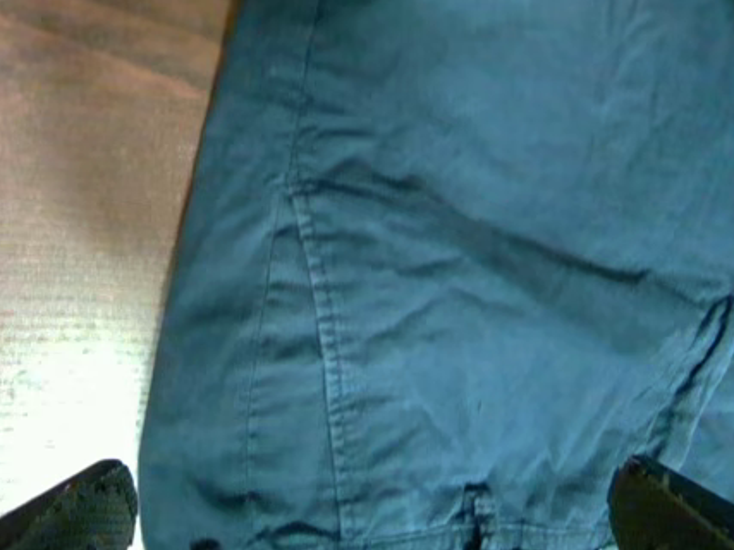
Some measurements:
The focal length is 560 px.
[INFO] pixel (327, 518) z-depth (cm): 24
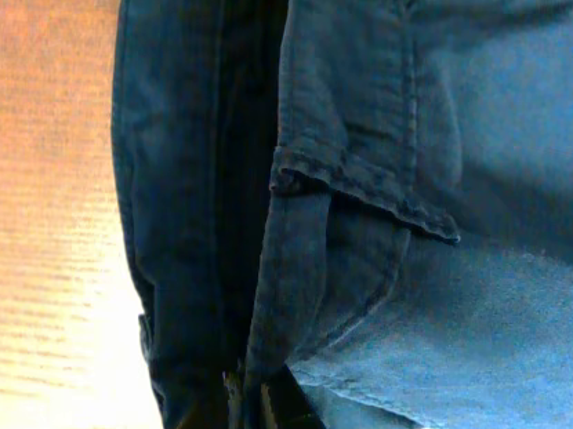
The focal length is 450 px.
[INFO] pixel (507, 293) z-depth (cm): 20
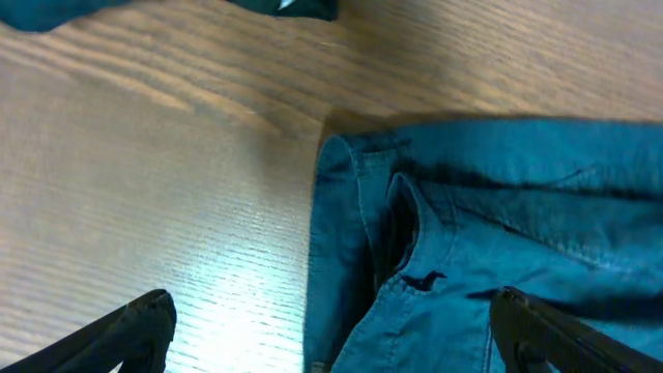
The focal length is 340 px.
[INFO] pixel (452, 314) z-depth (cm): 21
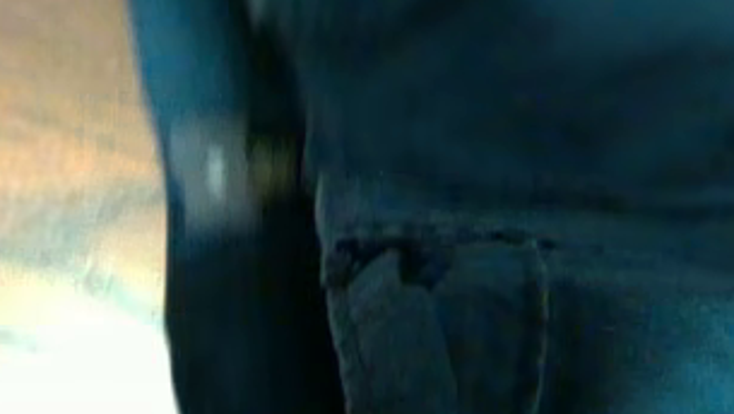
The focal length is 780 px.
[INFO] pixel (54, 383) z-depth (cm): 30
